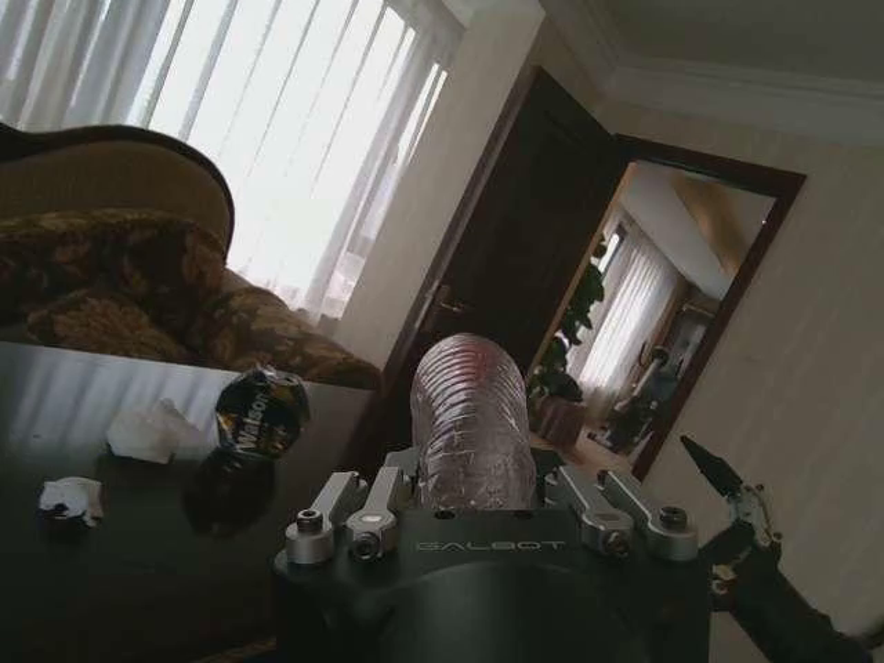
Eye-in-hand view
Is the crushed dark can's width under 3 inches?
no

